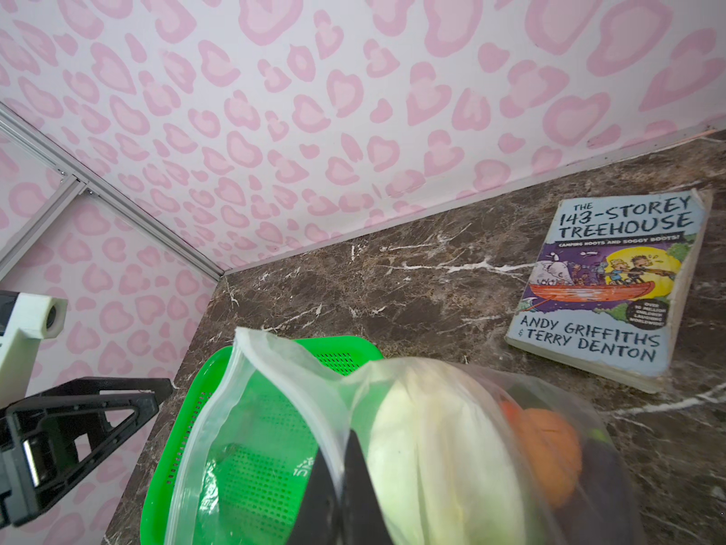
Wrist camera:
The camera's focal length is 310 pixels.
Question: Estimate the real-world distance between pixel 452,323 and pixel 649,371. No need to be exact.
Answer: Estimated: 19 cm.

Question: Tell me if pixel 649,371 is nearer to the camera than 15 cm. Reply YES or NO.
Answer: NO

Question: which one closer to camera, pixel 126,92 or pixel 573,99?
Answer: Pixel 573,99, I think.

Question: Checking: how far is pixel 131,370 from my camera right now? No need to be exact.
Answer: The depth is 70 cm.

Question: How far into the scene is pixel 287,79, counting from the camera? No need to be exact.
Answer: Pixel 287,79 sits about 46 cm away.

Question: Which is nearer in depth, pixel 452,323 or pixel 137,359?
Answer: Pixel 452,323 sits closer.

